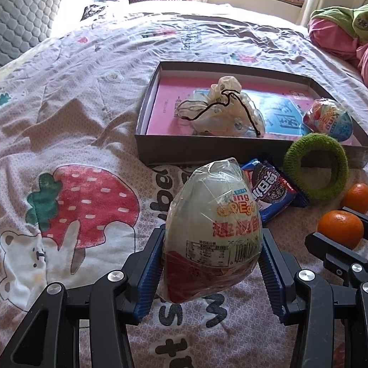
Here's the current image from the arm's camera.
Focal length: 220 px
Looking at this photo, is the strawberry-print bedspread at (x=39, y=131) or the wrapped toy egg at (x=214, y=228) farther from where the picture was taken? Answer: the strawberry-print bedspread
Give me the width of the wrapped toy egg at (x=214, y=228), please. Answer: 0.044 m
